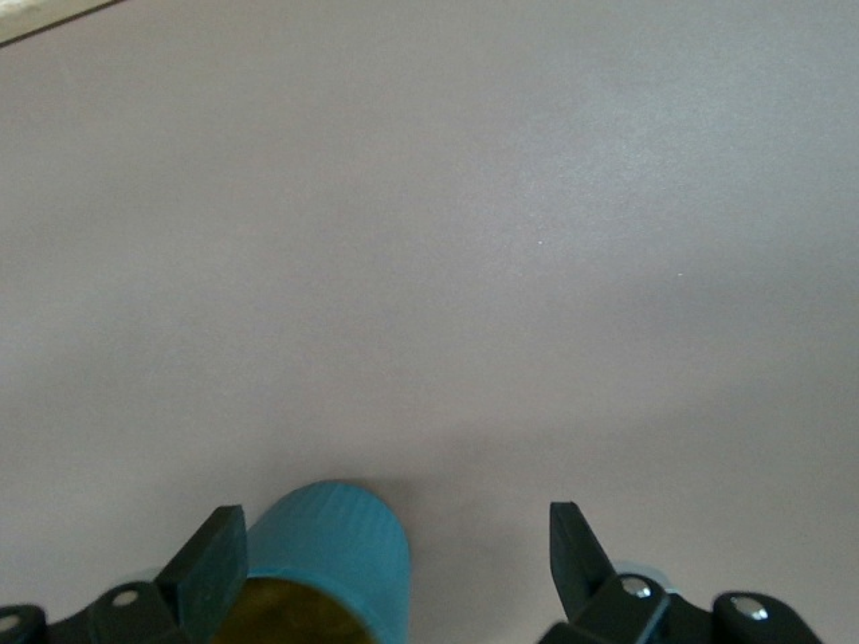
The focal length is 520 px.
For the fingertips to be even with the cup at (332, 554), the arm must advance 2 cm.
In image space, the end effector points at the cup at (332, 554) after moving down.
